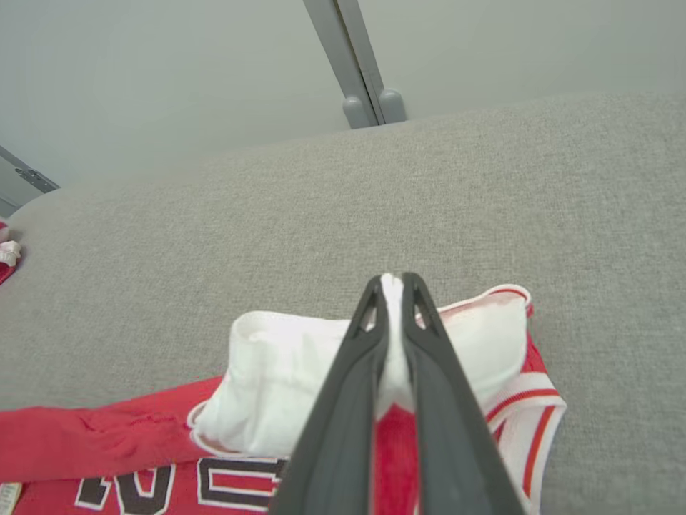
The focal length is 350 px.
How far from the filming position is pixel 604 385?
6.27 inches

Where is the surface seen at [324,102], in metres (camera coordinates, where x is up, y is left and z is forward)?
(0.280, 0.032, 0.645)

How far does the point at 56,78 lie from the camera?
73.9 cm

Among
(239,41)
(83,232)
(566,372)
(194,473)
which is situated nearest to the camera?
(566,372)

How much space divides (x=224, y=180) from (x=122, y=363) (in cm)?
19.2

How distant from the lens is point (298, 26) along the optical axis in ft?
1.778

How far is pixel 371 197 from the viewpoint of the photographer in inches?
11.17

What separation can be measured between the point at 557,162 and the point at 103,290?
0.396 meters

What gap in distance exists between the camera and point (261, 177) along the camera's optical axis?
35.9 centimetres

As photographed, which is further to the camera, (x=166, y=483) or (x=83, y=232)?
(x=83, y=232)

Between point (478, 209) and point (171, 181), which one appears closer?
point (478, 209)

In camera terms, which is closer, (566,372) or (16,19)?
(566,372)

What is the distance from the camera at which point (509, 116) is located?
0.956 ft

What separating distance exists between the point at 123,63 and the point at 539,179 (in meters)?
0.756

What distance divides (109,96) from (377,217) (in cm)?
74.9

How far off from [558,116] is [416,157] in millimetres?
121

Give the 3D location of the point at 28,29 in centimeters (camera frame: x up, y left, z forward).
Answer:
(40.5, 55.9, 65.1)

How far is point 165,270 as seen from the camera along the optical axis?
0.320 meters

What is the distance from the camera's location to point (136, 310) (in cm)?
30.6

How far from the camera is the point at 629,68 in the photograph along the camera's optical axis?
46.2 centimetres

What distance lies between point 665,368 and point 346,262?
0.190 m

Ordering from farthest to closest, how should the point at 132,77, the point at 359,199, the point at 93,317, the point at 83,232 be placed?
the point at 132,77 → the point at 83,232 → the point at 93,317 → the point at 359,199

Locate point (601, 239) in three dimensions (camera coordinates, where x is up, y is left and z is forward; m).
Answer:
(0.011, -0.157, 0.197)
